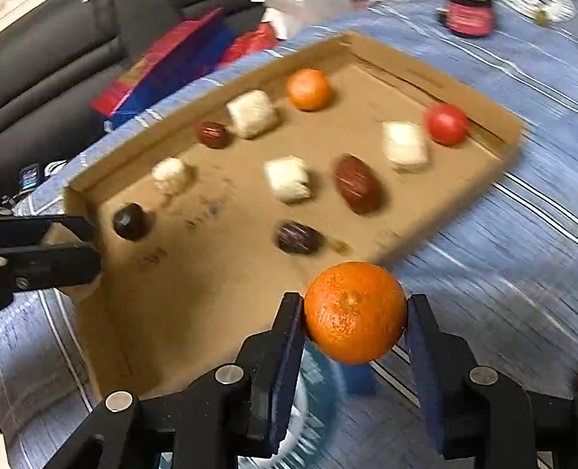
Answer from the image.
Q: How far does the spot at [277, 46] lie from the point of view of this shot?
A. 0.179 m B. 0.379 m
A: B.
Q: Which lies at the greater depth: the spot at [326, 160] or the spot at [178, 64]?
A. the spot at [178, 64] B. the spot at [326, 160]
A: A.
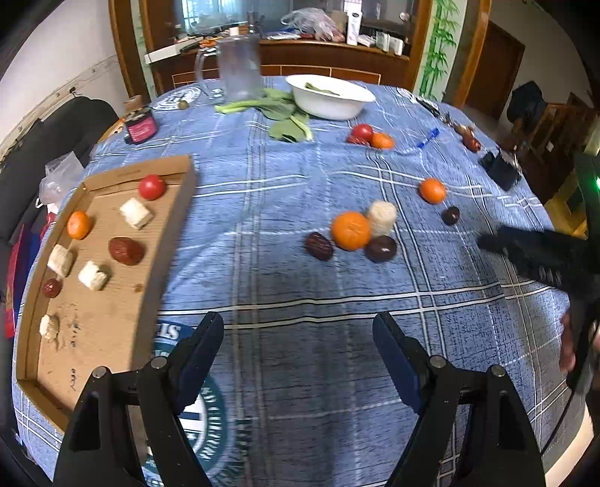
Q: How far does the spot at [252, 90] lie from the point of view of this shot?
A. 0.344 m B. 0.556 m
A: A.
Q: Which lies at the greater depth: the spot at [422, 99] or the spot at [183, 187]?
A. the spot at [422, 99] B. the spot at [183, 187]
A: A.
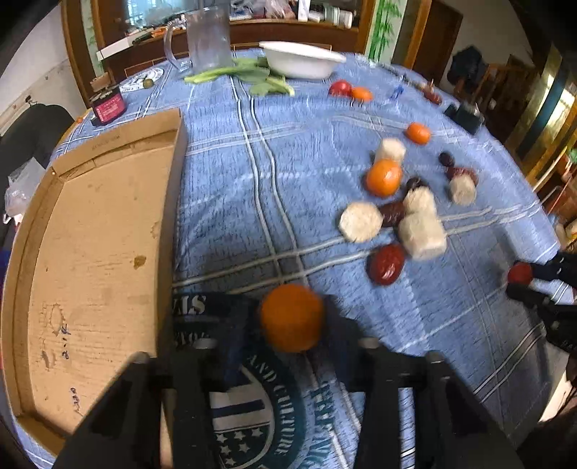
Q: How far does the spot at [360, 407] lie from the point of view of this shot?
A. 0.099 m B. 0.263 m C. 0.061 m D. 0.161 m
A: A.
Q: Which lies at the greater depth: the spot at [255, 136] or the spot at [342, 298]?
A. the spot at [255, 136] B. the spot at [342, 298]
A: A.
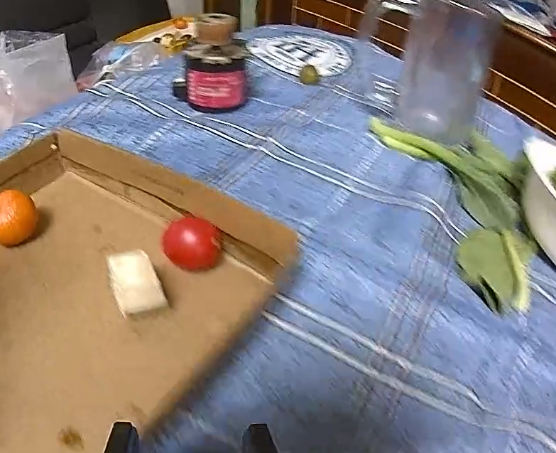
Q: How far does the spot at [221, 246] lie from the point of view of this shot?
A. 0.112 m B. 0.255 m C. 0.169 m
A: B.
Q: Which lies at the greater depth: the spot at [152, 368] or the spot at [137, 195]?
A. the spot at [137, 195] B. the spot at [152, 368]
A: A.
